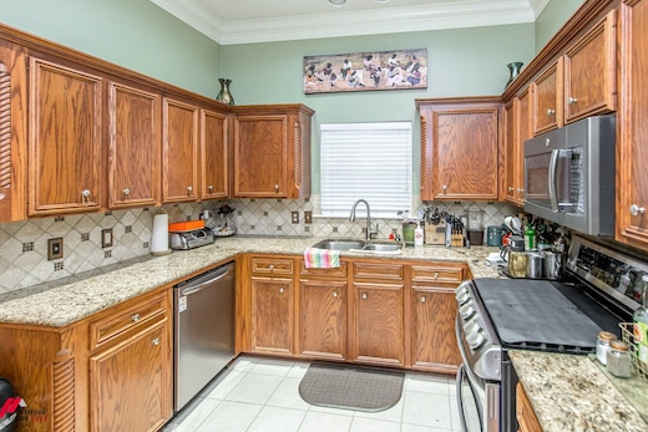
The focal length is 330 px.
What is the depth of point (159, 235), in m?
2.633
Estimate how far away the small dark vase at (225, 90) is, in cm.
338.3
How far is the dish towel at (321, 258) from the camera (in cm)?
269.5
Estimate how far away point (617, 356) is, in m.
1.073
